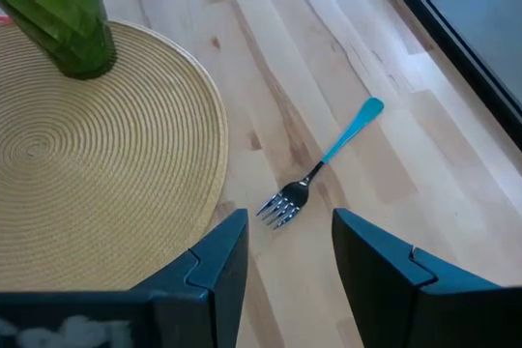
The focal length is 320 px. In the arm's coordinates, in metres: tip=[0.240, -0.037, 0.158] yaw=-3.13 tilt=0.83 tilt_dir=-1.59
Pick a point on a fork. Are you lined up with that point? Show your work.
Fork: pixel (295, 193)
Going straight down, the gripper lands at: (273, 287)
Offset right in the image ≈ 0.021 m
Offset up in the image ≈ 0.083 m
Image right, in the arm's axes = (cos(yaw), sin(yaw)) = (cos(-3.13), sin(-3.13)) = (-1.000, -0.012)
Image up, in the arm's axes = (-sin(yaw), cos(yaw)) = (0.012, -1.000)
Move = offset right × image right + offset up × image up = 0.021 × (-1.000, -0.012) + 0.083 × (0.012, -1.000) = (-0.020, -0.083) m
Target = tip + move = (0.240, -0.037) + (-0.020, -0.083) = (0.220, -0.120) m
Length of the move = √((-0.020)² + (-0.083)²) = 0.085 m
Lined up (within 0.02 m)? 0.085 ≥ 0.02, so no
